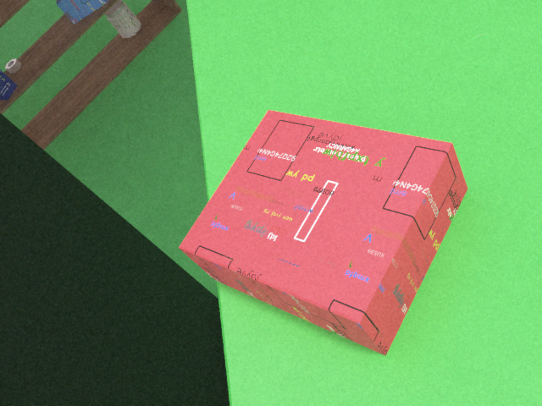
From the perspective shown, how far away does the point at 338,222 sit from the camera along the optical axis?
230mm

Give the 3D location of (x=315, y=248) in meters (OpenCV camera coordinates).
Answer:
(0.017, 0.017, 0.228)

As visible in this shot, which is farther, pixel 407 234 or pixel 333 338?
pixel 333 338

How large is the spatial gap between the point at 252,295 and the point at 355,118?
105 millimetres

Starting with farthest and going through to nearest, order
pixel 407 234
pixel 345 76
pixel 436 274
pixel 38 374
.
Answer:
1. pixel 38 374
2. pixel 345 76
3. pixel 436 274
4. pixel 407 234

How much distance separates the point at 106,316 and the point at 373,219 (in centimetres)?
67.4

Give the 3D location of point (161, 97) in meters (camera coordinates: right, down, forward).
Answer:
(-0.311, -0.299, 1.691)

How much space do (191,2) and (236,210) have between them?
0.789ft

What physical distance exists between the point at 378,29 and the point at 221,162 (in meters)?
0.12

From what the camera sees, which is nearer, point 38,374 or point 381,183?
point 381,183

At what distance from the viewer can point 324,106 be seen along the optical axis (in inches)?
12.49

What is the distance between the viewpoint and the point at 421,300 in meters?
0.23

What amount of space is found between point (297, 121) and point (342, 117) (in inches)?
1.75

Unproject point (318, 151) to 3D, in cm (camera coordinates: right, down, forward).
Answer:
(2.0, -2.2, 25.5)

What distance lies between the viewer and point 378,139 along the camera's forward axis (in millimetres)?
244

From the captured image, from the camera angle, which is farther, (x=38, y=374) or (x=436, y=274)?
(x=38, y=374)

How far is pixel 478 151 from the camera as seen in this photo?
26.0 centimetres

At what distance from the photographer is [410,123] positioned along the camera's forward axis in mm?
286

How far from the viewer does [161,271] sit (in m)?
1.03

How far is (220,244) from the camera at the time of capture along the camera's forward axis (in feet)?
0.82

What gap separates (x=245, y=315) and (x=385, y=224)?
0.271ft

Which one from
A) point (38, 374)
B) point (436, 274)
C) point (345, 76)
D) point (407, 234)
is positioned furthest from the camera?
point (38, 374)

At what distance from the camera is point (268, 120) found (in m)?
0.28
